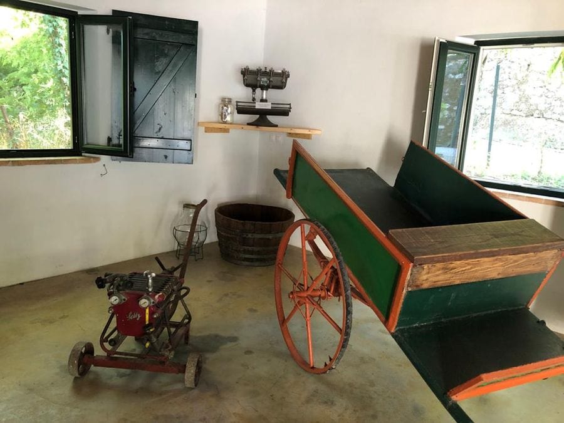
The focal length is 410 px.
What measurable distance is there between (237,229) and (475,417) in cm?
229

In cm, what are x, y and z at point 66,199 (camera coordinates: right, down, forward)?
(-173, -10, 329)

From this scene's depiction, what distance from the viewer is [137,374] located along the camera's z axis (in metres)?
2.26

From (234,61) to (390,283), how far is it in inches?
122

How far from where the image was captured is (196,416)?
1.97 meters

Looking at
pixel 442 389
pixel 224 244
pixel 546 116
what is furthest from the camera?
pixel 224 244

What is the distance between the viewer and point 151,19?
3295 millimetres

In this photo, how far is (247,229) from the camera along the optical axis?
3670mm

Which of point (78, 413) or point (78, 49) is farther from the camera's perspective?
point (78, 49)

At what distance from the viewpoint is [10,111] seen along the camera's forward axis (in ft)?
9.79

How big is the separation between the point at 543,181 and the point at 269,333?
2371 millimetres

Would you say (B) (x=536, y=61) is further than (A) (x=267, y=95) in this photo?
No

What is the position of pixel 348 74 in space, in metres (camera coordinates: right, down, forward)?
(0.61, -1.25, 3.77)

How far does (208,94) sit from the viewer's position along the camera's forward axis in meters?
3.92

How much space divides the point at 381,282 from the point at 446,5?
2536 millimetres

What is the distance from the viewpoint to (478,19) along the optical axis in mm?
3086

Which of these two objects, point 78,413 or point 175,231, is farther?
point 175,231

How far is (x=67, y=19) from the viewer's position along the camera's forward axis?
312cm

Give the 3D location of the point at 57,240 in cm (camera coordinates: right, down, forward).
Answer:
(-181, 24, 331)

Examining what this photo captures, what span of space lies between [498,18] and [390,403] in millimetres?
2767

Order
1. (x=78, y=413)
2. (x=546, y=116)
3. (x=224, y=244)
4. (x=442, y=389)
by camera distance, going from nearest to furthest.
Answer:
(x=442, y=389)
(x=78, y=413)
(x=546, y=116)
(x=224, y=244)

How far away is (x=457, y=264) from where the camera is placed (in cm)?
161

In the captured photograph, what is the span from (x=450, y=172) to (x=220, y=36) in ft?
8.37
